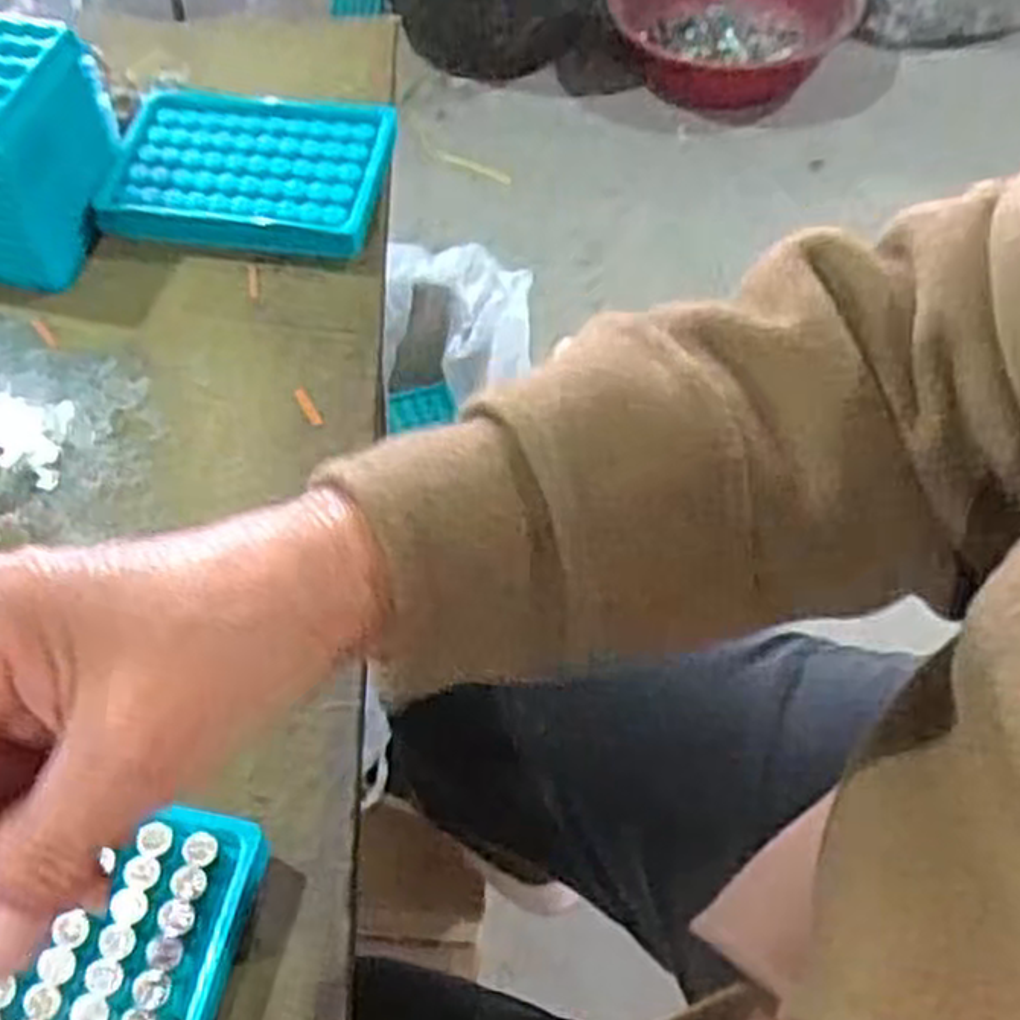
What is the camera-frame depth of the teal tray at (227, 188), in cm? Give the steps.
Opposite edges: (116, 165), (386, 188)
Actual size parallel to the image plane ≈ 13.3 cm
Size in the image = √((386 − 116)² + (188 − 165)²) = 271 px
Focal length ≈ 1150 px
Depth = focal length × actual size ÷ size in the image = 1150 × 13.3 ÷ 271 = 56.4 cm
